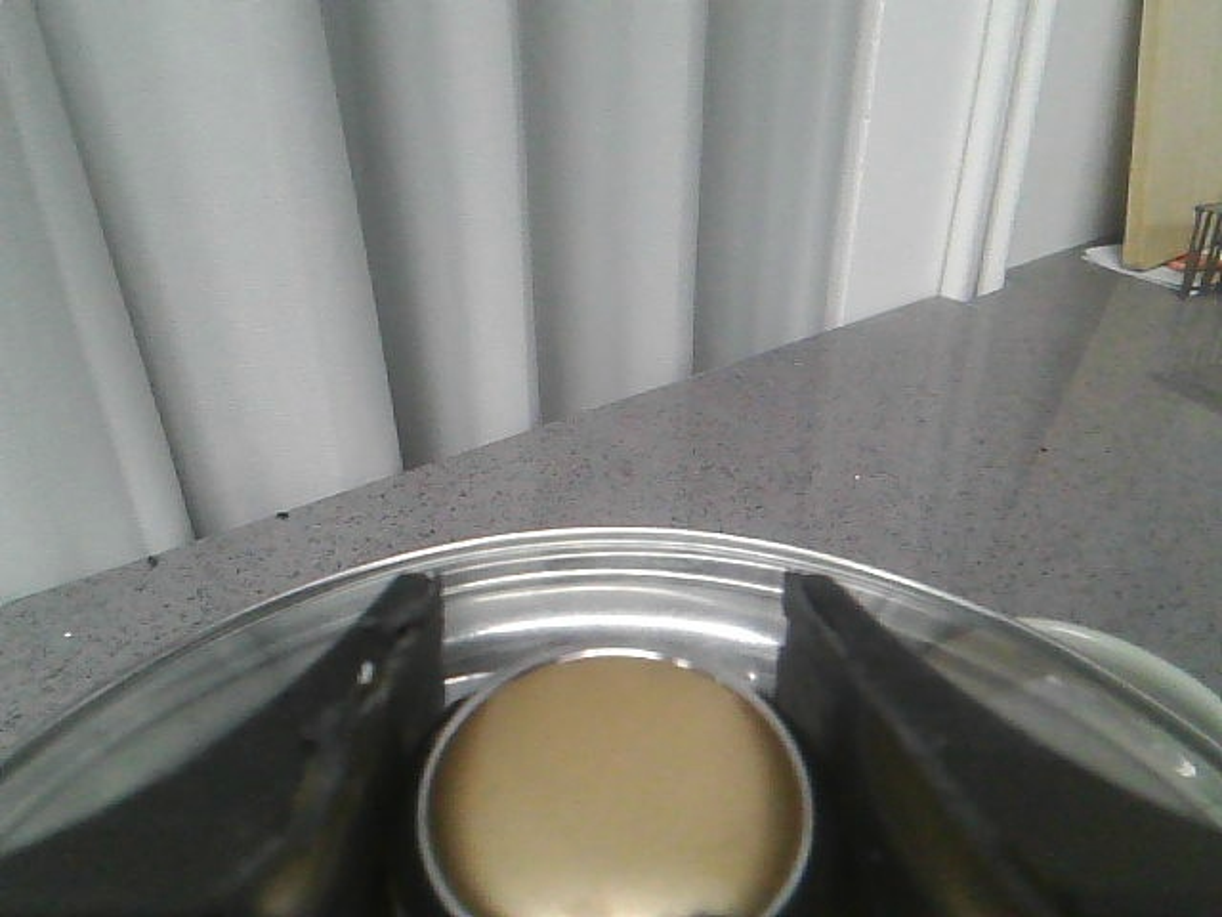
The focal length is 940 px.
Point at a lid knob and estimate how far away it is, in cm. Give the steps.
Location: (613, 788)
Edges: (419, 783), (810, 783)
Apparent size = 810 - 419 = 391 px
Physical size ≈ 3.7 cm
Distance from the camera = focal length * physical size / apparent size = 940 * 3.7 / 391 = 8.9 cm
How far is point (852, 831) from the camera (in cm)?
8.8
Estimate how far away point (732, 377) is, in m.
0.633
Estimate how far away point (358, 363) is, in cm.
49.5
